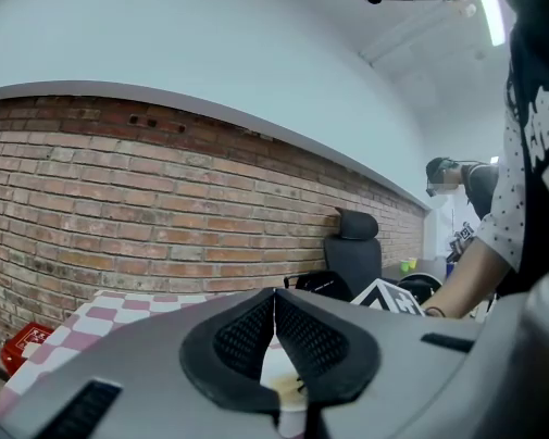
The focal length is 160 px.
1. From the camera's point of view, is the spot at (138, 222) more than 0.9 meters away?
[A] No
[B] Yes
[A] No
